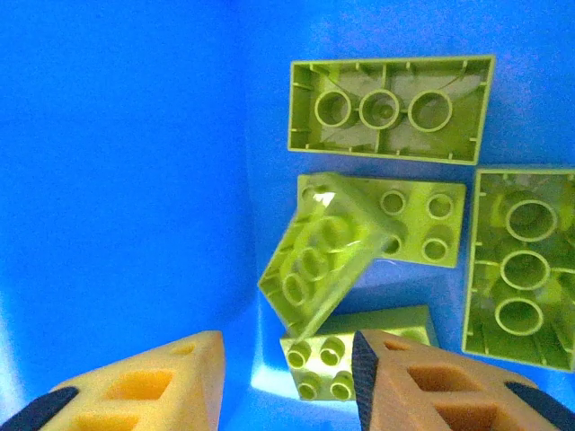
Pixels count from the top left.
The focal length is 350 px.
[INFO] hand-frame displacement to the lime-green brick at <390, 108> (meters; positive means right and up and forward): (0.038, 0.051, 0.068)
